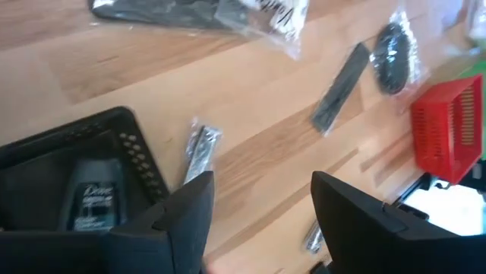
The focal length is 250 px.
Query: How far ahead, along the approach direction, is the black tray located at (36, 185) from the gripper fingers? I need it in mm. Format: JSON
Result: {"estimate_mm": 50}
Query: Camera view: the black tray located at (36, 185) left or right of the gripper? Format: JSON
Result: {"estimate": "left"}
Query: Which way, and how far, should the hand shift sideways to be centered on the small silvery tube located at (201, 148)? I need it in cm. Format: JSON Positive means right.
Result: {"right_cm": -4.9}
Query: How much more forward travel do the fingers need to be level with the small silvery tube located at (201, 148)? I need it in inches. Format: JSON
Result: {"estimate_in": 4.3}
